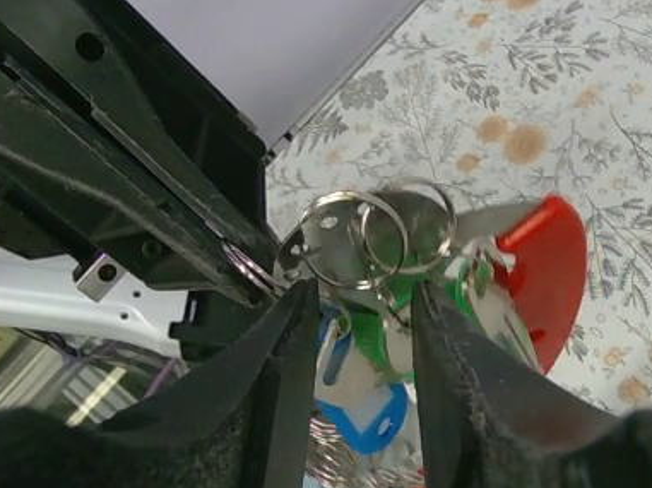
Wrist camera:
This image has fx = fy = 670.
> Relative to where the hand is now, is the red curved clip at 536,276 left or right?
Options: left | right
right
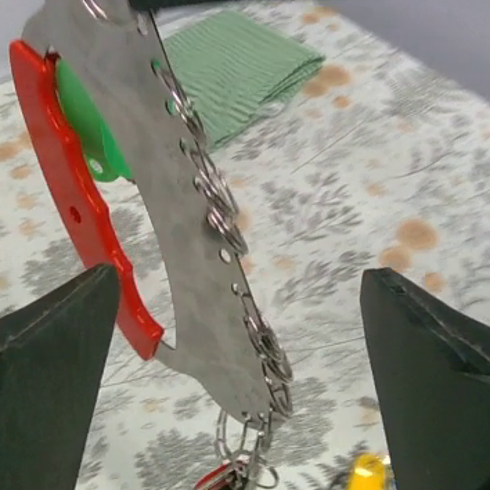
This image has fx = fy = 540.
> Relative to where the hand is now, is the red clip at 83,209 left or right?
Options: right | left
left
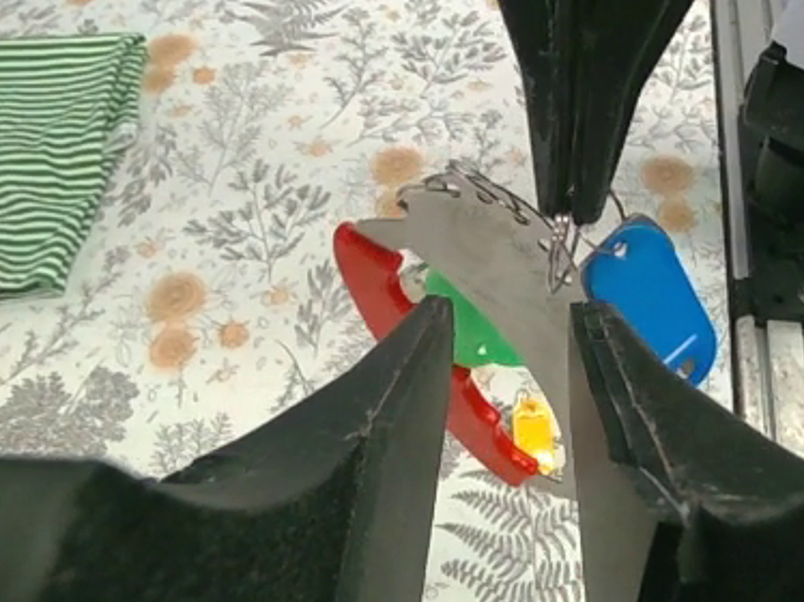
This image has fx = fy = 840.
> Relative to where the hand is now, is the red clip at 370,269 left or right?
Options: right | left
left
